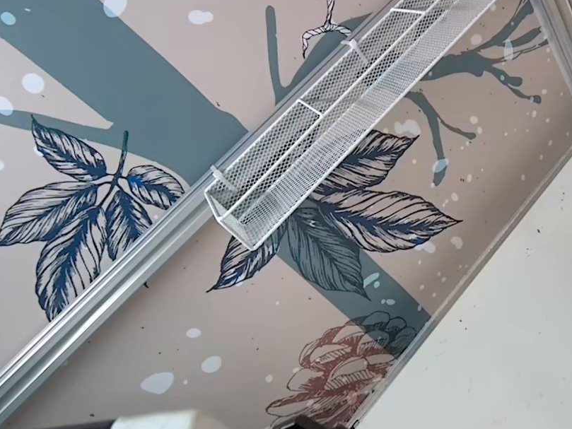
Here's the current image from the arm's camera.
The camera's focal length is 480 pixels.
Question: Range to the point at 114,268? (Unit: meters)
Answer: About 0.606 meters from the camera.

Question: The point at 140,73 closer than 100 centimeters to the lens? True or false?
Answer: true

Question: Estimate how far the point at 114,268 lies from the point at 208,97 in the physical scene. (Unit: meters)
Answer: About 0.202 meters.

